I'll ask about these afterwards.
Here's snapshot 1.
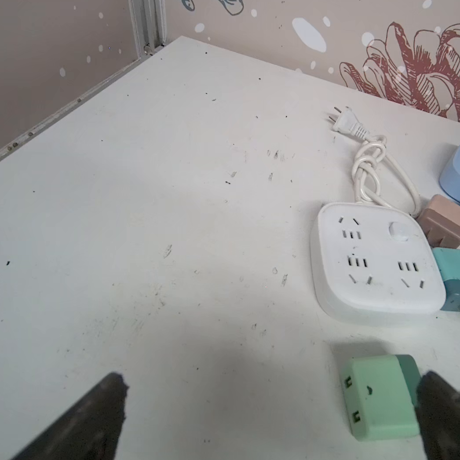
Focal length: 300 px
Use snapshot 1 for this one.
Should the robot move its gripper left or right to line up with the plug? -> right
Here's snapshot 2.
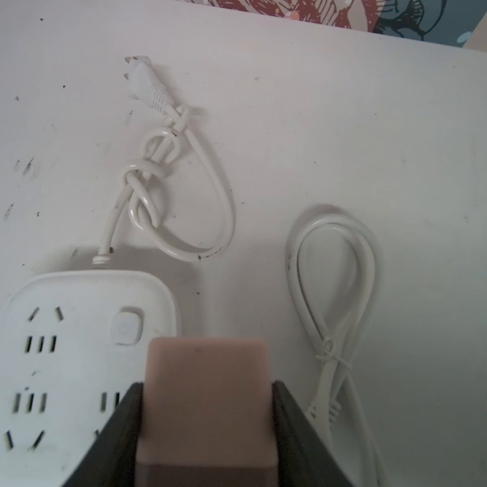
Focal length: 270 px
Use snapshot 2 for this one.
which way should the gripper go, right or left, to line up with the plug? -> left
